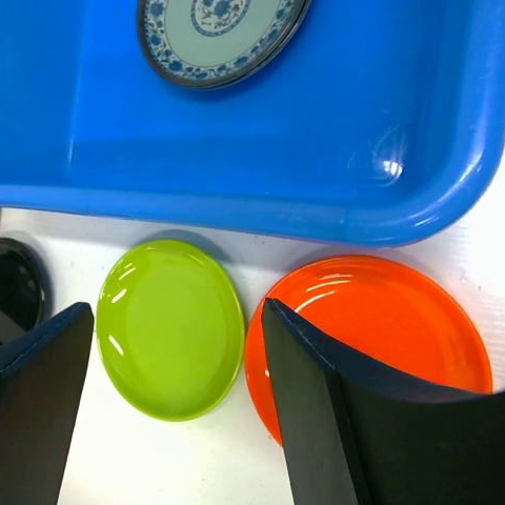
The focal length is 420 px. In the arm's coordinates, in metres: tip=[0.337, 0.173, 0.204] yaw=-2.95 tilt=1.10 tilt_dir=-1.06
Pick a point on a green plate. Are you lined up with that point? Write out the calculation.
Green plate: at (169, 359)
Spot straight below the gripper: (313, 307)
Gap right in the image ≈ -0.126 m
Gap up in the image ≈ -0.042 m
Image right, in the arm's axes = (cos(yaw), sin(yaw)) = (cos(-2.95), sin(-2.95)) = (-0.982, -0.190)
Image up, in the arm's axes = (-sin(yaw), cos(yaw)) = (0.190, -0.982)
Move = gap right × image right + gap up × image up = -0.126 × (-0.982, -0.190) + (-0.042) × (0.190, -0.982) = (0.116, 0.065) m
New position = tip + move = (0.337, 0.173) + (0.116, 0.065) = (0.453, 0.238) m
Length of the move = √(0.116² + 0.065²) = 0.133 m
Lined up (within 0.02 m)? 0.133 ≥ 0.02, so no
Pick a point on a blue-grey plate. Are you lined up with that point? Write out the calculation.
Blue-grey plate: at (221, 32)
Spot straight below the gripper: (313, 307)
Gap right in the image ≈ -0.056 m
Gap up in the image ≈ 0.222 m
Image right, in the arm's axes = (cos(yaw), sin(yaw)) = (cos(-2.95), sin(-2.95)) = (-0.982, -0.190)
Image up, in the arm's axes = (-sin(yaw), cos(yaw)) = (0.190, -0.982)
Move = gap right × image right + gap up × image up = -0.056 × (-0.982, -0.190) + 0.222 × (0.190, -0.982) = (0.097, -0.207) m
New position = tip + move = (0.337, 0.173) + (0.097, -0.207) = (0.434, -0.034) m
Length of the move = √(0.097² + (-0.207)²) = 0.229 m
Lined up (within 0.02 m)? 0.229 ≥ 0.02, so no
